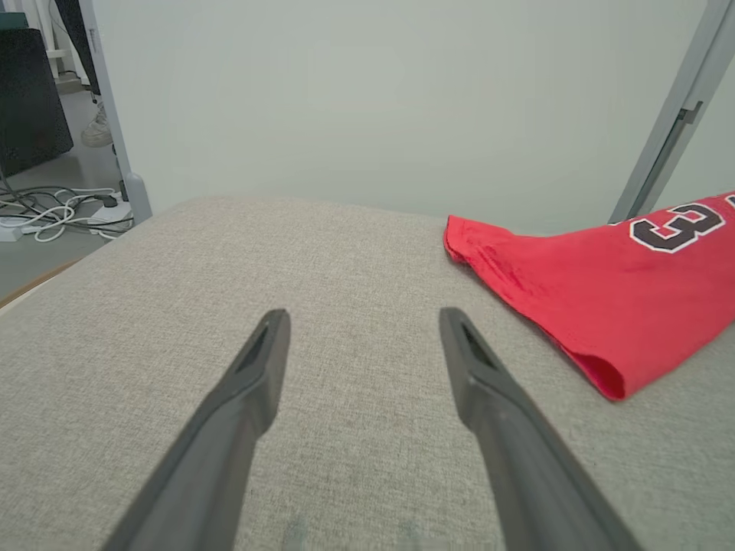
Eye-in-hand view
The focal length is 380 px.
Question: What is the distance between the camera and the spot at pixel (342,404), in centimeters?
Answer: The camera is 20.8 cm from the spot at pixel (342,404).

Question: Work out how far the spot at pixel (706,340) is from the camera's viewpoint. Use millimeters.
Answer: Maybe 257 mm.

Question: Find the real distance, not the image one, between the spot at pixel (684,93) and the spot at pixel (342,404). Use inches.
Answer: Estimated: 28.1 in.

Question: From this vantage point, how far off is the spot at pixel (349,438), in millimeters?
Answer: 193 mm or so.

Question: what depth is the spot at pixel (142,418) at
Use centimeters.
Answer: Maybe 19.7 cm.

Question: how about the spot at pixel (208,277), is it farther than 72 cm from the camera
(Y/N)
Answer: N

